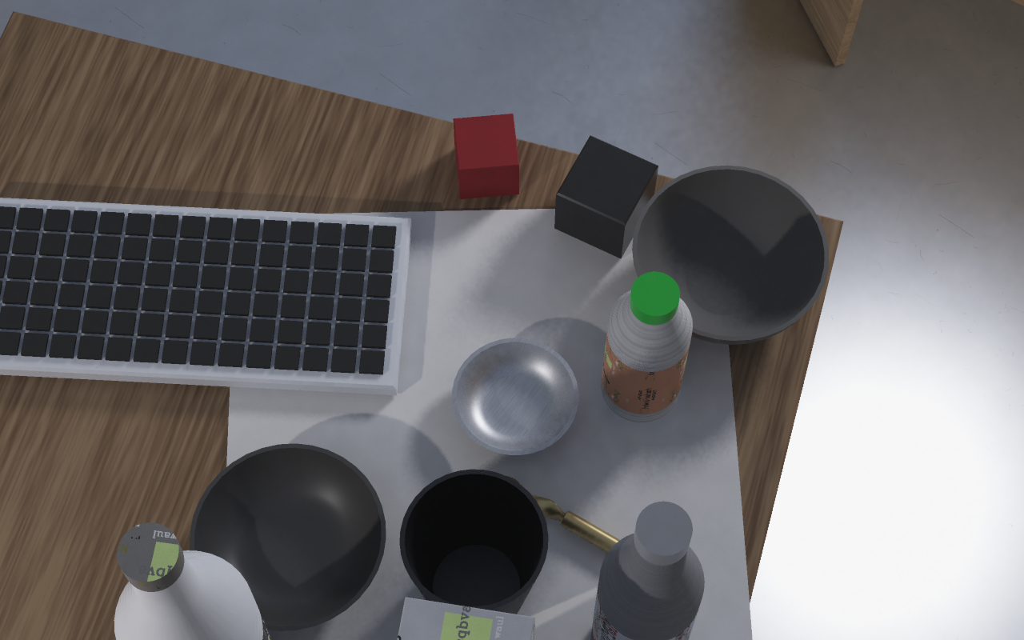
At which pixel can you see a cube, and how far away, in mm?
(486, 156), 1308 mm

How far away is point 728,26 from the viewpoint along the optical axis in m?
2.53

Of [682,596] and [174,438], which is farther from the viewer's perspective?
[174,438]

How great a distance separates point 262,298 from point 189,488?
0.14 m

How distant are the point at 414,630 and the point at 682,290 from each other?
392 millimetres

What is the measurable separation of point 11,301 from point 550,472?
385mm

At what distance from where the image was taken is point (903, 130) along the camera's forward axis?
2461mm

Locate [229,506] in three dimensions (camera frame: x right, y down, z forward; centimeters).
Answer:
(-18.4, 12.1, 122.5)

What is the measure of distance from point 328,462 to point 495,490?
0.13 metres

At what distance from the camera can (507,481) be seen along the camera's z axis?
3.749 feet

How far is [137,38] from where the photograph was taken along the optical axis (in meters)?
2.52

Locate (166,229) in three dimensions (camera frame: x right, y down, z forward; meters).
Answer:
(-0.240, -0.063, 1.309)

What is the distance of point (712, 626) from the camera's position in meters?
1.21

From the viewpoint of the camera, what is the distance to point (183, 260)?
1.30 m

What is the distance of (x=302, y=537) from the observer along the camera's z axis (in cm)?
122.8

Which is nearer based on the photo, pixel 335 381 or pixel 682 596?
pixel 682 596

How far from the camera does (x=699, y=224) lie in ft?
4.32

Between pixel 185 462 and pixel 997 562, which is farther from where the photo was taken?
pixel 997 562
